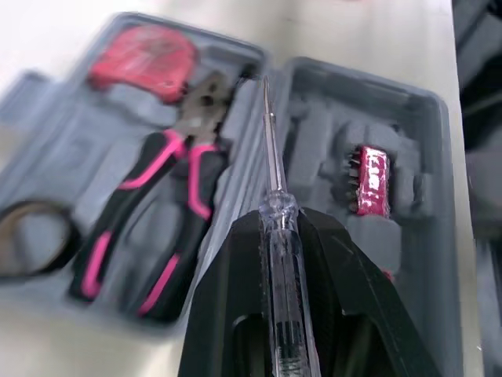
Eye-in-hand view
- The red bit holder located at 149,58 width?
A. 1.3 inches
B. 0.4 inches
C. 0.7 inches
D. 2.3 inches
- D
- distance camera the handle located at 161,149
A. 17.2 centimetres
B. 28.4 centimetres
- A
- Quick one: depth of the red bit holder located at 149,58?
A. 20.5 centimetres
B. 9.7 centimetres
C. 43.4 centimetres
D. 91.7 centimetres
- A
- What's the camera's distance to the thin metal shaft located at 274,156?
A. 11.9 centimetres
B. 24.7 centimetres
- A
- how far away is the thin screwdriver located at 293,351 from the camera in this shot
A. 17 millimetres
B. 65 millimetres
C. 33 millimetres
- B
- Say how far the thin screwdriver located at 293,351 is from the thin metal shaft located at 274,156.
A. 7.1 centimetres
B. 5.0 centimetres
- A
